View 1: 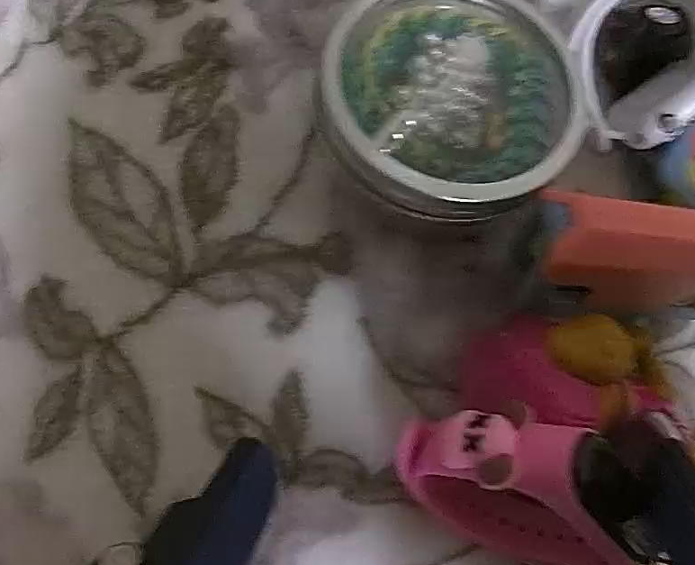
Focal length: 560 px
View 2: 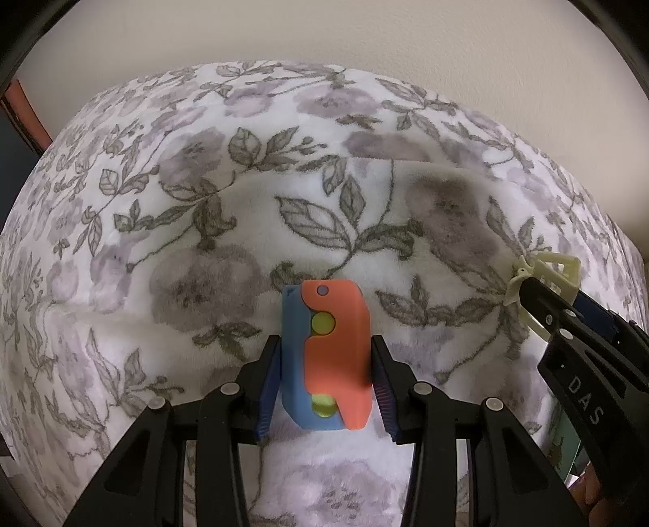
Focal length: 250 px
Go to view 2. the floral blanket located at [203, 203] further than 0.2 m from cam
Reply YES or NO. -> NO
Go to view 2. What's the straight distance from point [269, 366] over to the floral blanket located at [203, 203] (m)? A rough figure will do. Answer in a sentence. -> Going straight from point [269, 366] to the floral blanket located at [203, 203] covers 0.12 m.
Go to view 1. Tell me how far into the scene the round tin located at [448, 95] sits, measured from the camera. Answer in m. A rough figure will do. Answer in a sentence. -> The depth of the round tin located at [448, 95] is 0.13 m.
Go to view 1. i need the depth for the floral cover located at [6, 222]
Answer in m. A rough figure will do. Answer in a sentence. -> The depth of the floral cover located at [6, 222] is 0.15 m.
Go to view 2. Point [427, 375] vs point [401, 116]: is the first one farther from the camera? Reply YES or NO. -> NO
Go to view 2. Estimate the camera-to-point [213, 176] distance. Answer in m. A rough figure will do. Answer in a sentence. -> The camera sees point [213, 176] at a depth of 0.16 m.
